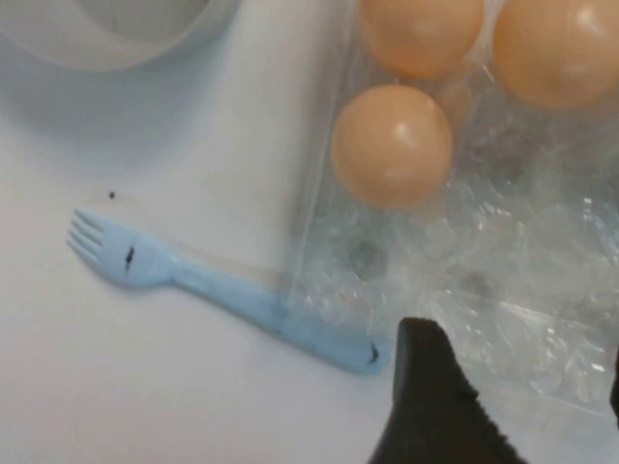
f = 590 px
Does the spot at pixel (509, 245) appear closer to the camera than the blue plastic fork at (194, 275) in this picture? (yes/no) Yes.
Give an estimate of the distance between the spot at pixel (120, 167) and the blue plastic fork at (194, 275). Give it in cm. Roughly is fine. 6 cm.
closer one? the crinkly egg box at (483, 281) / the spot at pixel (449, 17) The spot at pixel (449, 17).
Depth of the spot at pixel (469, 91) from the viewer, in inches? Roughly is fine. 9 in.
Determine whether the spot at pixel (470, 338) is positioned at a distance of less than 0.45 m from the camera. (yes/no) Yes.
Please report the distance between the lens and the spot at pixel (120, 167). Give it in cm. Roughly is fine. 28 cm.
